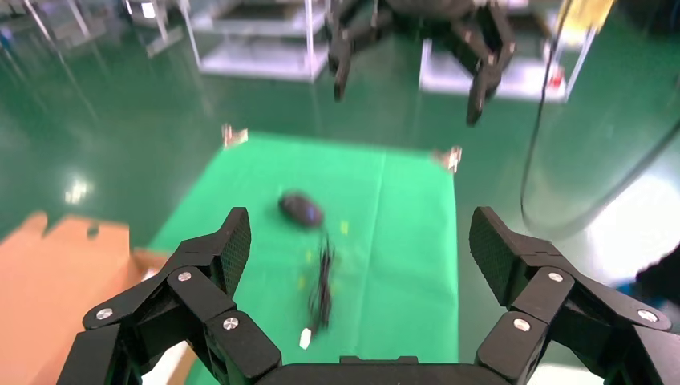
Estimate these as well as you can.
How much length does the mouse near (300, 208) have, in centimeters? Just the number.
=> 9.6
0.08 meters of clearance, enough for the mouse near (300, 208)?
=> Yes.
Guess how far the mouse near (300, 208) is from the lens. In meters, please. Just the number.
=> 0.676
